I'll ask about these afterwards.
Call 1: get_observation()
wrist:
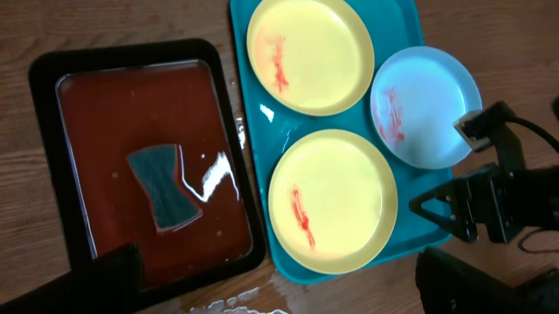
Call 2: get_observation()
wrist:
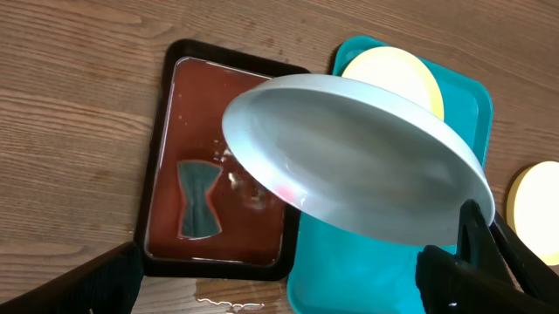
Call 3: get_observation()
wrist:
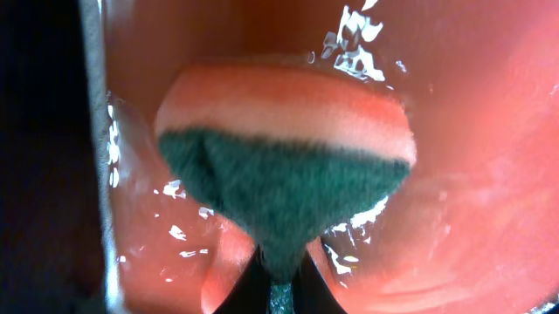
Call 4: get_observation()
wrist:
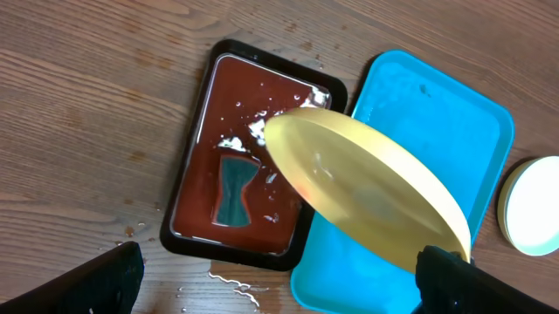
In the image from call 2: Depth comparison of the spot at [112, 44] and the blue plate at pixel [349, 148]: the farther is the spot at [112, 44].
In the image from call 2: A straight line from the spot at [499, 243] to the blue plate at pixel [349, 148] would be four inches long.
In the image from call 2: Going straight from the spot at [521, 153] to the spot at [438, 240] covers eighteen inches.
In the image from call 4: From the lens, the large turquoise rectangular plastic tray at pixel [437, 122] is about eighteen inches away.
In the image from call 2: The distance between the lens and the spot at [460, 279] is three inches.
